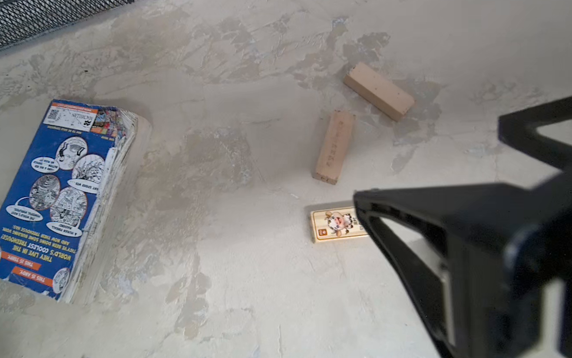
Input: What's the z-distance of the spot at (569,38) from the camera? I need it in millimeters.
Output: 405 mm
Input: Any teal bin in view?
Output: no
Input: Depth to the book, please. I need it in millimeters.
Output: 270 mm
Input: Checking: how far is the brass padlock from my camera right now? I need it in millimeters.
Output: not in the image
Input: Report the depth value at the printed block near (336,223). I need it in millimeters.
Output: 301 mm
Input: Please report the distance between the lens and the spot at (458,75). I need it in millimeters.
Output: 382 mm
